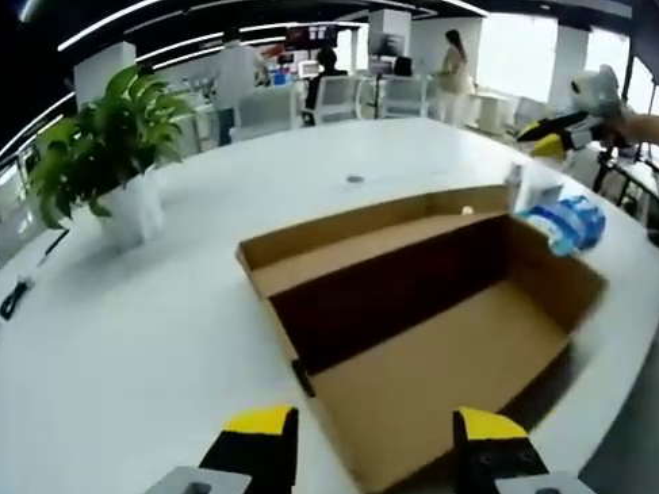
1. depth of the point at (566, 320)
23.9 cm
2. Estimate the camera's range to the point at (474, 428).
7.6 cm
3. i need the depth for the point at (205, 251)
43.3 cm
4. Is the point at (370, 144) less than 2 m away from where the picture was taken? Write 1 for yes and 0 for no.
1
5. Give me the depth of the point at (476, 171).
64.5 cm
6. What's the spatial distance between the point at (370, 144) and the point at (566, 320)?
72.9 cm
